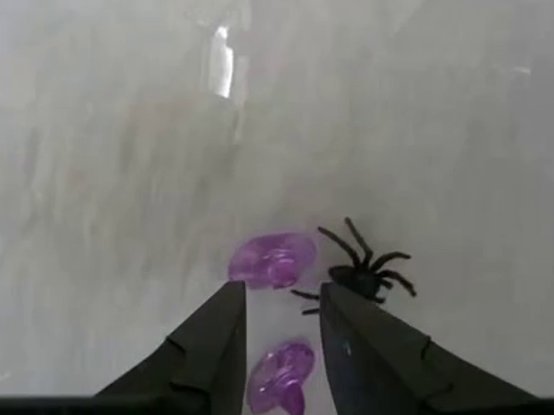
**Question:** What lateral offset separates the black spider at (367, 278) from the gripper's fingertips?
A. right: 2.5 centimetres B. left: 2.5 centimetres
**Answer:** A. right: 2.5 centimetres

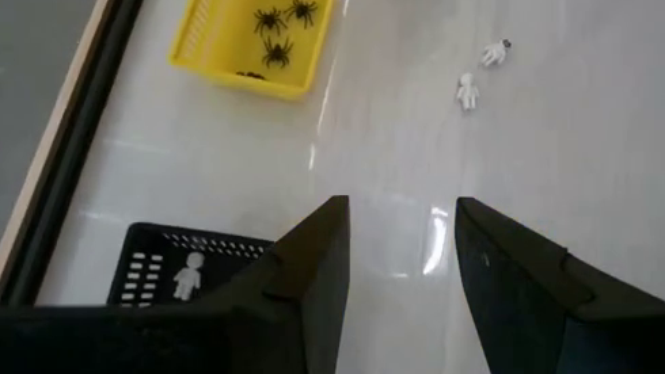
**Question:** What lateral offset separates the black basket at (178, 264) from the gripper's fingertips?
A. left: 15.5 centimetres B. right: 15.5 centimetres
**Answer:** A. left: 15.5 centimetres

